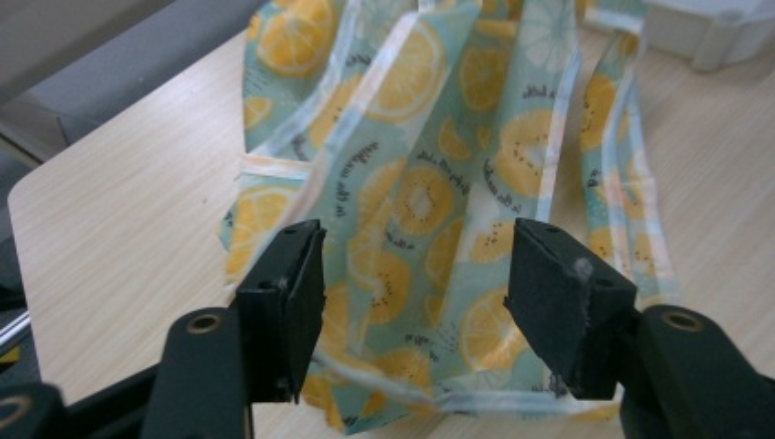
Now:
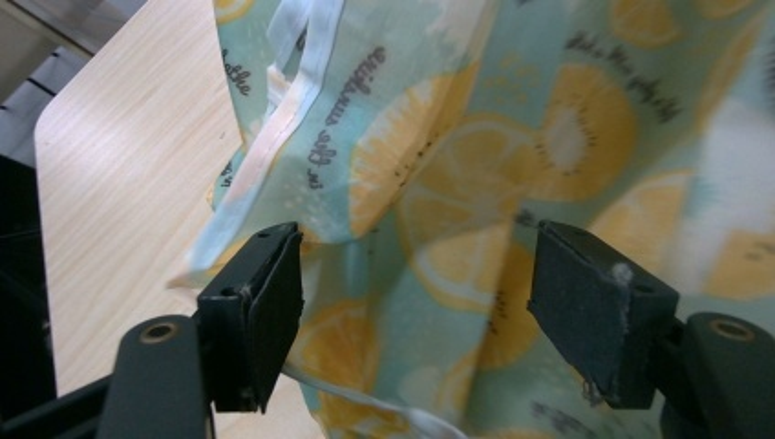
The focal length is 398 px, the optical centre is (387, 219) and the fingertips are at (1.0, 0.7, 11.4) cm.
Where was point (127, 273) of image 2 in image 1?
[117, 299]
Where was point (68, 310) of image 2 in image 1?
[56, 333]
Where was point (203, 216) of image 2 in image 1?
[195, 251]
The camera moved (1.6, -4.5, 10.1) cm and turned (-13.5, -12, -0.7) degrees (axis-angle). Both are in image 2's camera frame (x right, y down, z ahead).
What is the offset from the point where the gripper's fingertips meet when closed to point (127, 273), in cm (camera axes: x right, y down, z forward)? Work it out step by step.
Match in image 1: (117, 299)
Lens distortion: small
With the camera's turn undone = (117, 299) rotated by (13.5, 12, 0.7) degrees = (228, 198)
Disparity in x = 228 - 127 = 101 px
Pixels from centre = 228 - 387 = -159 px
Depth = (focal length * move right - pixels from centre * move ahead) / disparity = (398 * 1.6 - (-159) * 10.1) / 101 = (636.8 - (-1605.9)) / 101 = 2242.7 / 101 = 22.2 cm
Right of the camera = (x - centre x) * depth / focal length = (127 - 387) * 22.2 / 398 = -14.5 cm
Down from the camera = (y - centre y) * depth / focal length = (273 - 219) * 22.2 / 398 = 3.0 cm
From the fingertips = (right, down, depth) - fingertips = (-14.5, 3.0, 22.2) - (1.0, 0.7, 11.4) = (-15.5, 2.3, 10.8) cm
Between the fingers? no
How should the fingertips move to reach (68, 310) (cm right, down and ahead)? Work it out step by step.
Match in image 1: (56, 333)
Lens distortion: small
With the camera's turn undone = (56, 333) rotated by (13.5, 12, 0.7) degrees = (185, 225)
Disparity in x = 185 - 68 = 117 px
Pixels from centre = 185 - 387 = -202 px
Depth = (focal length * move right - pixels from centre * move ahead) / disparity = (398 * 1.6 - (-202) * 10.1) / 117 = (636.8 - (-2040.2)) / 117 = 2677 / 117 = 22.9 cm
Right of the camera ≈ -18.6 cm
Down from the camera ≈ 5.2 cm
From the fingertips = (right, down, depth) - fingertips = (-18.6, 5.2, 22.9) - (1.0, 0.7, 11.4) = (-19.6, 4.5, 11.5) cm
Between the fingers? no
